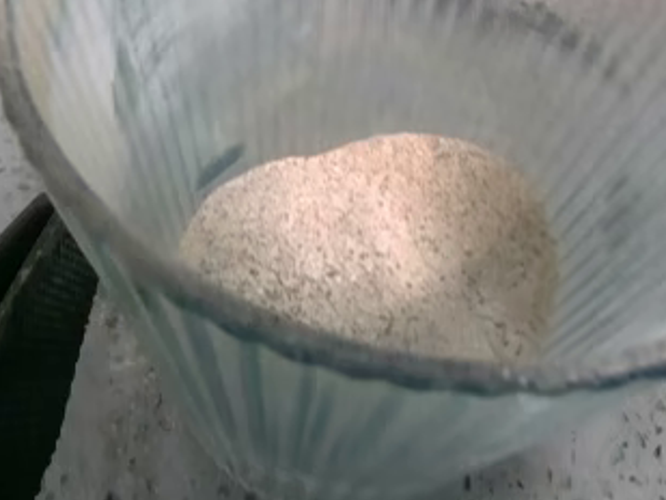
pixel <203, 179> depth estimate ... 15.9 cm
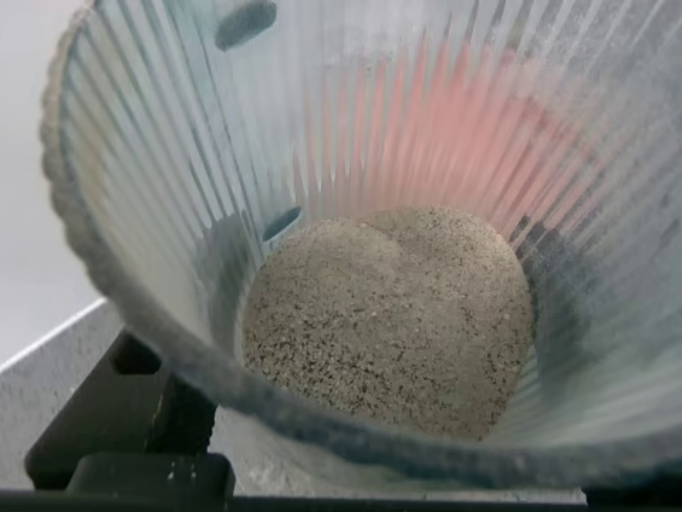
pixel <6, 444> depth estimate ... 36.7 cm
